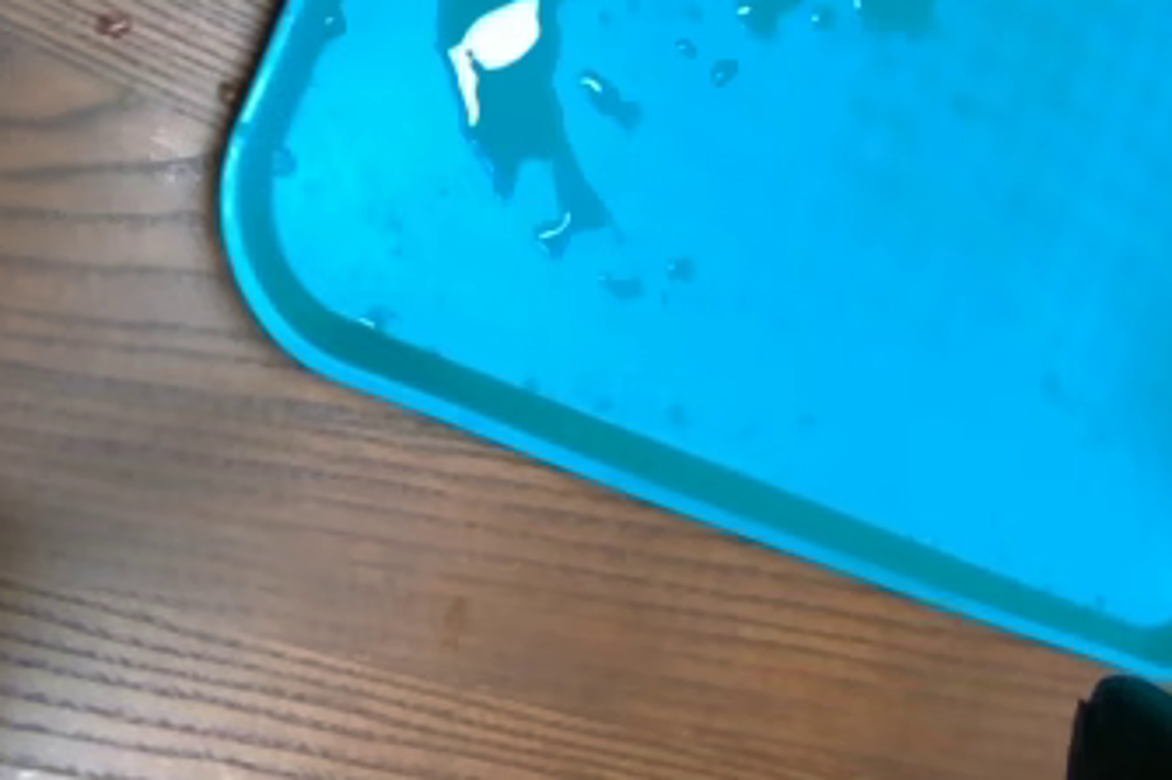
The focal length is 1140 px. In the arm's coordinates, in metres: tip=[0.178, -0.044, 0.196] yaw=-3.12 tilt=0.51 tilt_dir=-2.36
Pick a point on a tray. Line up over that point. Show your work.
Tray: at (858, 92)
Spot straight below the gripper: (201, 371)
Error right in the picture ~ 0.193 m
Error up in the picture ~ 0.078 m
Picture right, in the arm's axes = (cos(yaw), sin(yaw)) = (cos(-3.12), sin(-3.12)) = (-1.000, -0.022)
Picture up, in the arm's axes = (-sin(yaw), cos(yaw)) = (0.022, -1.000)
Move = error right * picture right + error up * picture up = 0.193 * (-1.000, -0.022) + 0.078 * (0.022, -1.000) = (-0.191, -0.082) m
Goal = tip + move = (0.178, -0.044) + (-0.191, -0.082) = (-0.013, -0.126) m
Distance to move = sqrt((-0.191)**2 + (-0.082)**2) = 0.208 m
Lined up to begin with (within 0.02 m)? 0.208 >= 0.02, so no
